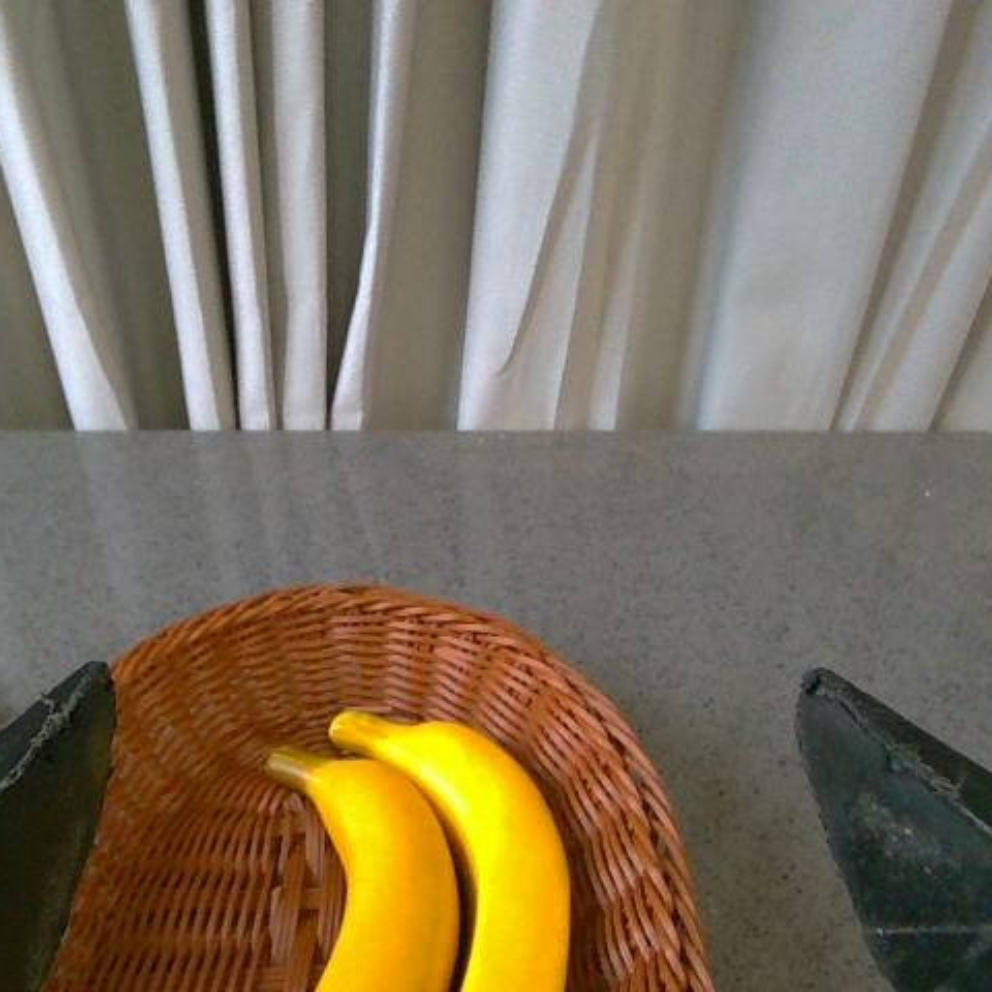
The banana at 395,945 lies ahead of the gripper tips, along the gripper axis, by 75 millimetres.
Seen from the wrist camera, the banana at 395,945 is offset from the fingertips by 6 millimetres to the left.
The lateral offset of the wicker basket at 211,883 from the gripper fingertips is 78 millimetres to the left.
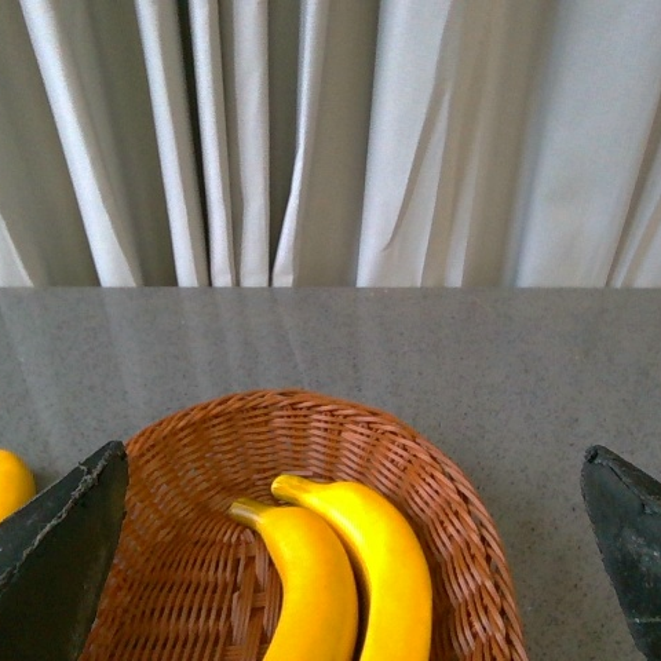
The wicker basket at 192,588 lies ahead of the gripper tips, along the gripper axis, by 128 millimetres.
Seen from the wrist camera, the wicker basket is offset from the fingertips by 78 millimetres to the left.
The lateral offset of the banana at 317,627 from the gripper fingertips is 5 millimetres to the left.
